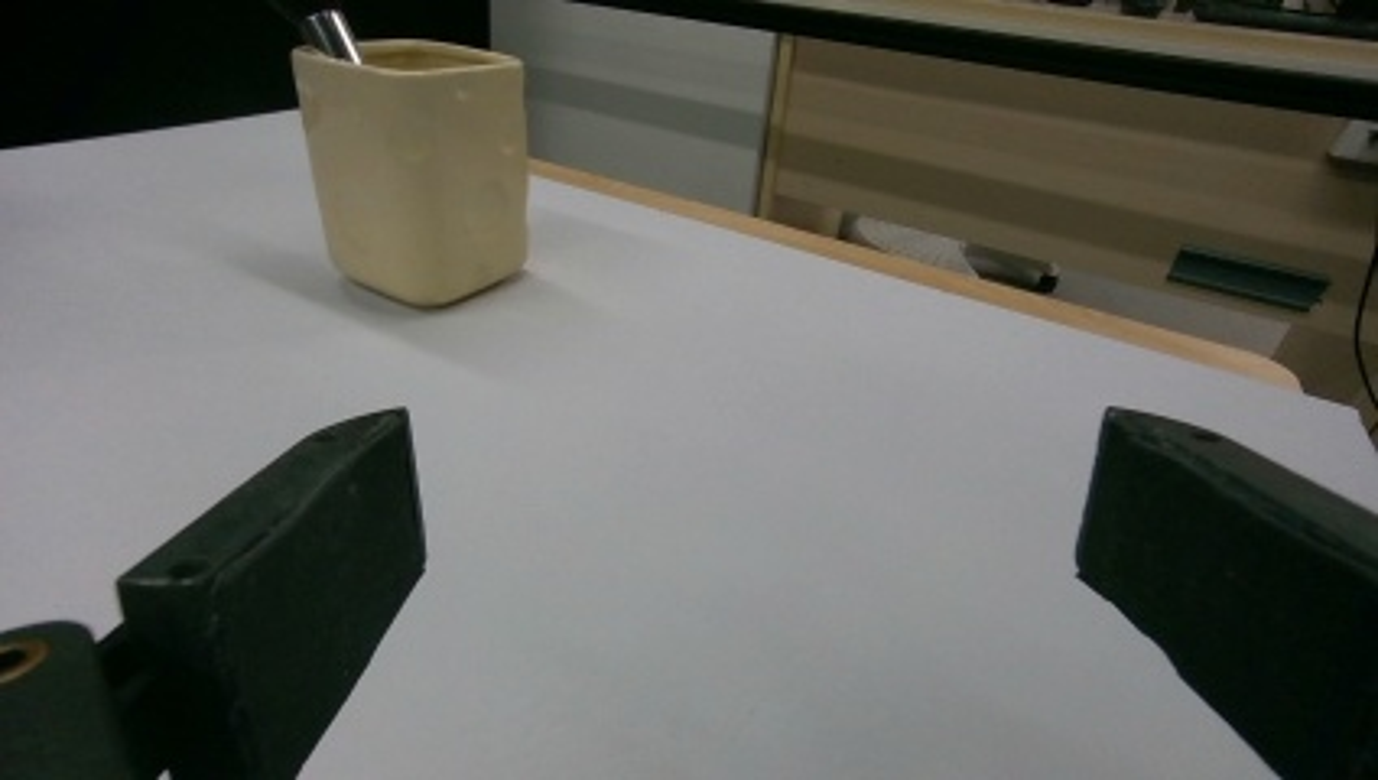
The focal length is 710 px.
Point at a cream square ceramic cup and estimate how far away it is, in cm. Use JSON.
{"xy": [414, 118], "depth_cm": 29.2}
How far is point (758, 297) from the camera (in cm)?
39.0
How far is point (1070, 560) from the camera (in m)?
0.23
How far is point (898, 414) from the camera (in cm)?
29.9
